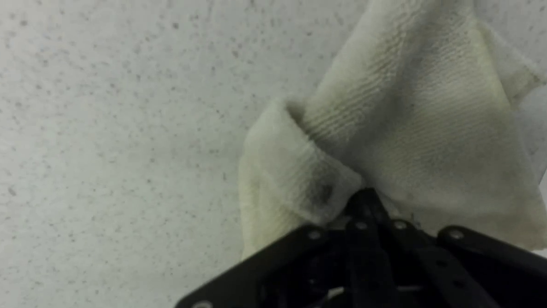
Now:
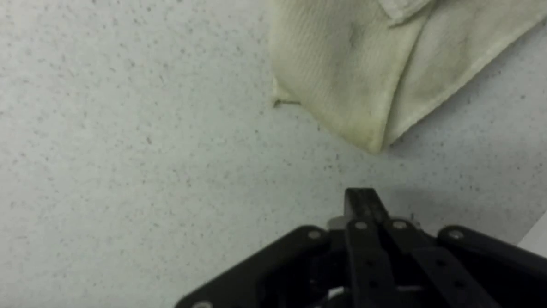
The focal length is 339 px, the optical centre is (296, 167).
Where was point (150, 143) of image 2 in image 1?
[13, 195]
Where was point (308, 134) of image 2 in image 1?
[211, 185]
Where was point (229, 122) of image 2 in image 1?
[112, 172]
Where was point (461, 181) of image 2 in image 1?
hidden
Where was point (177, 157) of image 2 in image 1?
[51, 210]
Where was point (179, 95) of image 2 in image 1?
[41, 142]
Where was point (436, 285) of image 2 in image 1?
on the gripper
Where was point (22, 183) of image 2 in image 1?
out of view
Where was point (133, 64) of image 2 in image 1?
out of view
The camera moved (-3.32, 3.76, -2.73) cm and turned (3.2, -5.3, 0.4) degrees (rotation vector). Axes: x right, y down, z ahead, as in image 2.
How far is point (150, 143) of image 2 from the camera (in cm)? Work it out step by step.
Match in image 1: (13, 195)
Lens distortion: small
With the camera's turn undone = (13, 195) rotated by (-3.2, 5.3, -0.4) degrees = (61, 213)
Shift in x = 61 - 150 = -89 px
Pixels from centre = 61 - 296 = -235 px
Depth = (focal length · move right - pixels from centre · move ahead) / shift = (339 · (-3.32) - (-235) · (-2.73)) / (-89) = (-1125.48 - 641.55) / (-89) = -1767.03 / (-89) = 19.9 cm
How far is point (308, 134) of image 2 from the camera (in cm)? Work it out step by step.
Match in image 1: (211, 185)
Lens distortion: small
With the camera's turn undone = (211, 185) rotated by (-3.2, 5.3, -0.4) degrees = (244, 204)
Shift in y = 204 - 134 = 70 px
Pixels from centre = 204 - 167 = 37 px
Depth = (focal length · move down - pixels from centre · move ahead) / shift = (339 · 3.76 - 37 · (-2.73)) / 70 = (1274.64 - (-101.01)) / 70 = 1375.65 / 70 = 19.7 cm
